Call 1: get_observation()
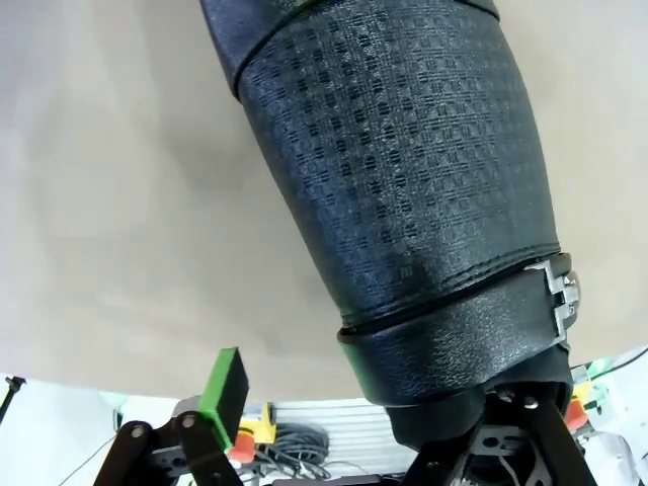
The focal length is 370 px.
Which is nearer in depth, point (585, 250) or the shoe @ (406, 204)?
Checking point (585, 250) against the shoe @ (406, 204), the one with less depth is the shoe @ (406, 204).
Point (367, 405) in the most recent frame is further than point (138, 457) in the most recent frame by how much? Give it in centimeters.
Relative to the camera, point (367, 405) in the most recent frame is deeper than point (138, 457) in the most recent frame by 44.9 cm.
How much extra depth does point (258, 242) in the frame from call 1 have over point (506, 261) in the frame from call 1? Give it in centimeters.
The range offset of point (258, 242) in the frame from call 1 beyond point (506, 261) in the frame from call 1 is 8.5 cm.
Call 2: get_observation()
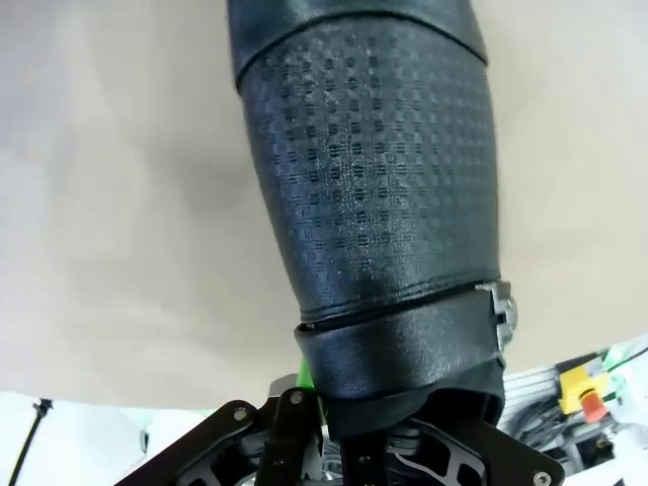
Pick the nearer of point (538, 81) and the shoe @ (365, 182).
Looking at point (538, 81) and the shoe @ (365, 182), the camera sits closer to the shoe @ (365, 182).
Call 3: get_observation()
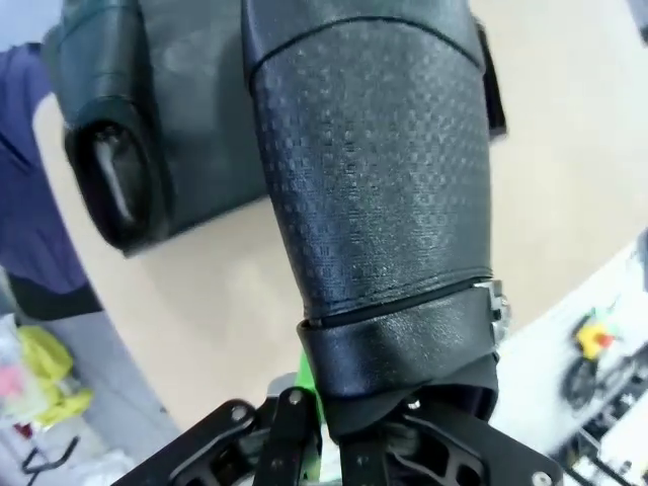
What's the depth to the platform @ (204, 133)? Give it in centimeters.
In this image, the depth of the platform @ (204, 133) is roughly 32.4 cm.
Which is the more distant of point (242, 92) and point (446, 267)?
Out of point (242, 92) and point (446, 267), the one further from the camera is point (242, 92).
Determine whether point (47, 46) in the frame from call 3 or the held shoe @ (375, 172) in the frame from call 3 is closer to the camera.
Comparing point (47, 46) in the frame from call 3 with the held shoe @ (375, 172) in the frame from call 3, the nearer to the camera is the held shoe @ (375, 172) in the frame from call 3.
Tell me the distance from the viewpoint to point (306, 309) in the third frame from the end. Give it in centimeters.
The depth at point (306, 309) in the third frame from the end is 19.8 cm.
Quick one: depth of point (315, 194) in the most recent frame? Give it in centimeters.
Point (315, 194) in the most recent frame has a depth from the camera of 8.9 cm.
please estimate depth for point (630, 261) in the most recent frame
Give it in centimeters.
Point (630, 261) in the most recent frame sits 78.5 cm from the camera.
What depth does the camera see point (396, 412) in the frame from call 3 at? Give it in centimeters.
The depth of point (396, 412) in the frame from call 3 is 9.1 cm.
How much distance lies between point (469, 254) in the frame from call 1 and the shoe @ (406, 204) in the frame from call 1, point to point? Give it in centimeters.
Point (469, 254) in the frame from call 1 and the shoe @ (406, 204) in the frame from call 1 sit about 2.0 cm from each other.
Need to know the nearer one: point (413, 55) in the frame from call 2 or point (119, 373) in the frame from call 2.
Between point (413, 55) in the frame from call 2 and point (119, 373) in the frame from call 2, the lens is nearest to point (413, 55) in the frame from call 2.
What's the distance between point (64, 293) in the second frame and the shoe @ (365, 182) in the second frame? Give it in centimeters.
The distance separating point (64, 293) in the second frame and the shoe @ (365, 182) in the second frame is roughly 23.3 cm.
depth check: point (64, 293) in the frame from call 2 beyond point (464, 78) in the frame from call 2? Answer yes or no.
yes
